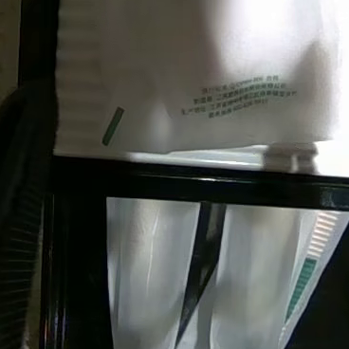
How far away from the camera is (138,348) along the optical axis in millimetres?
221

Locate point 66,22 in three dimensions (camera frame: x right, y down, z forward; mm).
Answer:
(-27, -38, 149)

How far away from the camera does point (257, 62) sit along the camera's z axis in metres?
0.146

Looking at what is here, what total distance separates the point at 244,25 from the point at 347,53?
0.102ft

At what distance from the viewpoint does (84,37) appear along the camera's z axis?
151 mm

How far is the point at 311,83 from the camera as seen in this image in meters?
0.152

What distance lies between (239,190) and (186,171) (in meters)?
0.015

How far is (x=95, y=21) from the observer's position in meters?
0.150

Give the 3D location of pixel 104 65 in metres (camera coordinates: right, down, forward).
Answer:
(-0.018, -0.027, 0.152)

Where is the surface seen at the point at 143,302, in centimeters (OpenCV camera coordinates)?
(-1.1, 4.4, 21.6)

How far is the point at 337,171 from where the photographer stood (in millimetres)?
166

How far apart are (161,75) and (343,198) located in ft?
0.202

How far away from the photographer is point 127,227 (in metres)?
0.208

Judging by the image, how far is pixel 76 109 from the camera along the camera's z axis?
0.155m

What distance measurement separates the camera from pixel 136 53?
149 millimetres
